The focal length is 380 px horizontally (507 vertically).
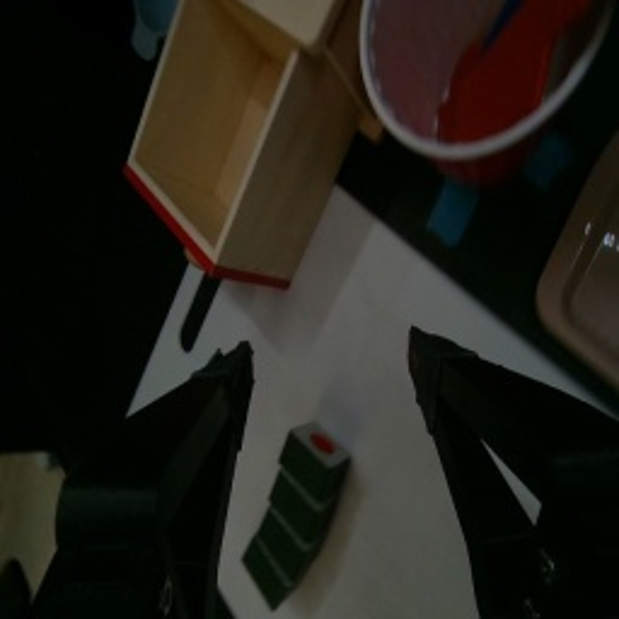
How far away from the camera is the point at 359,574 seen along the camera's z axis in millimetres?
268

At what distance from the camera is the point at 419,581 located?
0.811ft

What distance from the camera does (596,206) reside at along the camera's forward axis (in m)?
0.21

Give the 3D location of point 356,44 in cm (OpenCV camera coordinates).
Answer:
(2.7, -12.0, 22.9)

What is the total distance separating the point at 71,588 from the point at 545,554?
0.09 m

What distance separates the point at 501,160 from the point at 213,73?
228 mm

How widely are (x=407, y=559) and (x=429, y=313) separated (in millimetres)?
125

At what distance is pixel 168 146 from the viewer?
30.4cm

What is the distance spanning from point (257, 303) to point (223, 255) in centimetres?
9.2

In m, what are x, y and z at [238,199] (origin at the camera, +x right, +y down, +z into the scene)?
(-0.045, -0.050, 0.233)

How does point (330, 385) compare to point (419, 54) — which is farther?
point (330, 385)

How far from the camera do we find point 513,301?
0.763 ft

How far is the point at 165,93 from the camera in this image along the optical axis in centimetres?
28.2

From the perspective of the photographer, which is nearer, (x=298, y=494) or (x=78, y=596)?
(x=78, y=596)

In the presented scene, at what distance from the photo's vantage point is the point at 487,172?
198 mm

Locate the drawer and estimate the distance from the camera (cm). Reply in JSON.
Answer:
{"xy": [233, 134], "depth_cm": 34.8}

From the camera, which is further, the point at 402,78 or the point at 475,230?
the point at 475,230

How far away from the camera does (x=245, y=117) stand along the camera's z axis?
1.135ft
